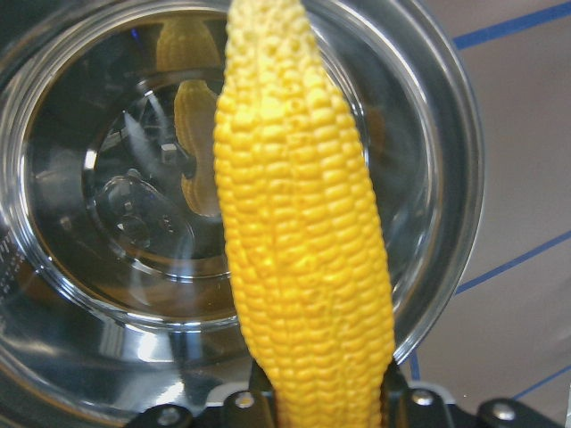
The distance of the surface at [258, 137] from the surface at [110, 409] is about 17 cm.
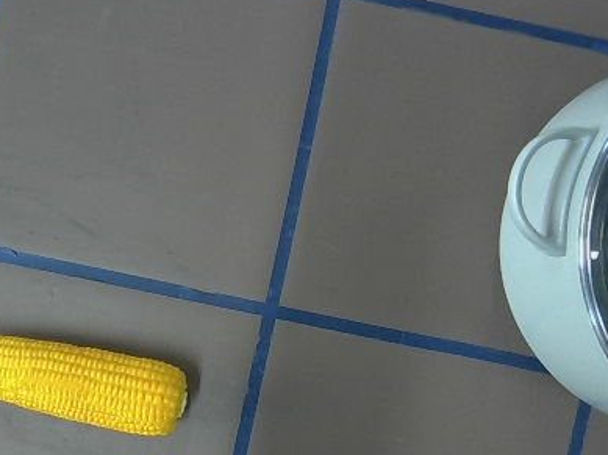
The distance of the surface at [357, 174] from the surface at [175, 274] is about 15 cm.
